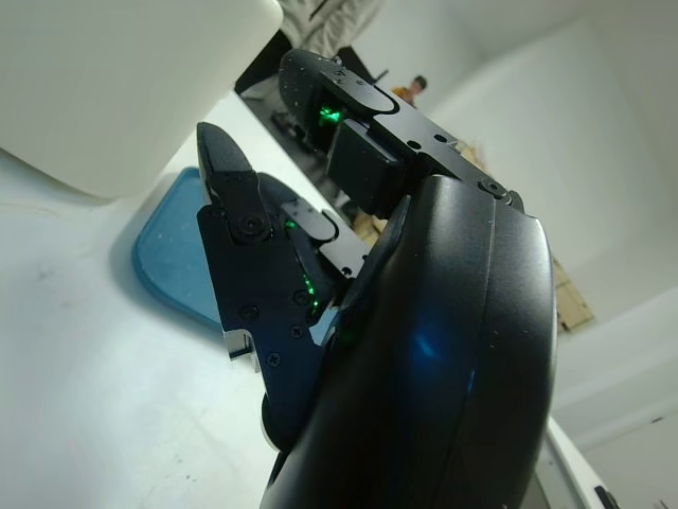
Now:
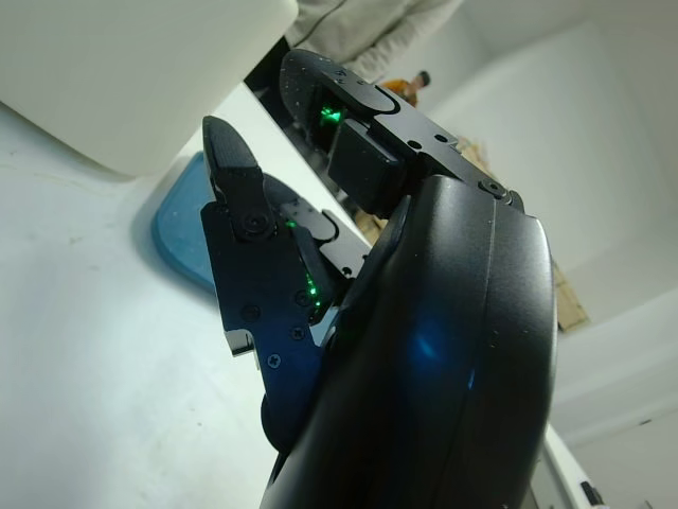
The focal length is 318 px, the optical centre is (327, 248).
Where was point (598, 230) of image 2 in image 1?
[600, 228]
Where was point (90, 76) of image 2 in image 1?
[57, 95]
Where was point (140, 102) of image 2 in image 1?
[114, 120]
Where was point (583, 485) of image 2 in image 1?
[597, 489]
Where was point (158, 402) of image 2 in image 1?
[138, 454]
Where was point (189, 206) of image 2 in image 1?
[176, 225]
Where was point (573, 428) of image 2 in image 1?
[584, 430]
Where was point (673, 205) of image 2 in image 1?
[674, 200]
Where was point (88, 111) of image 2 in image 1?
[58, 133]
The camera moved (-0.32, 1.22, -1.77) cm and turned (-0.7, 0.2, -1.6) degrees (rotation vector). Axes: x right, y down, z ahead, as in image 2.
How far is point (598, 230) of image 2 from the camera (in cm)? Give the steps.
Same point in image 1: (600, 228)
Lens distortion: small
Corrected for the turn = (600, 228) rotated by (0.7, -0.2, 1.6) degrees = (599, 232)
Parallax in y = 232 - 230 = 2 px, too small to triangulate
Estimated depth: about 310.5 cm
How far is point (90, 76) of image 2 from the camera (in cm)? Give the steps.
Same point in image 1: (57, 95)
Lens distortion: small
Corrected for the turn = (57, 95) rotated by (0.7, -0.2, 1.6) degrees = (58, 82)
Parallax in x = 58 - 90 = -32 px
Pixels from centre = 58 - 327 = -269 px
Depth = (focal length * move right - pixels from centre * move ahead) / parallax = (318 * (-0.32) - (-269) * (-1.77)) / (-32) = (-101.76 - 476.13) / (-32) = -577.89 / (-32) = 18.1 cm
